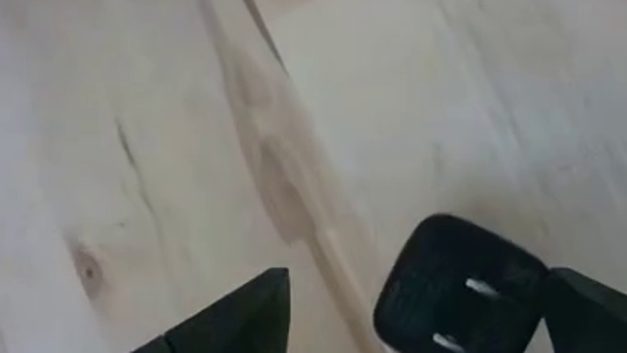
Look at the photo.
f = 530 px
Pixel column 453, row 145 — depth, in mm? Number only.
154
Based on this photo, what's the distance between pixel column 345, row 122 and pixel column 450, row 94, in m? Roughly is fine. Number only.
0.03
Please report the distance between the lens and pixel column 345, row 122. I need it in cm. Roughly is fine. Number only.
16
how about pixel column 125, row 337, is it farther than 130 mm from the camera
yep
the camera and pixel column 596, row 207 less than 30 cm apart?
yep
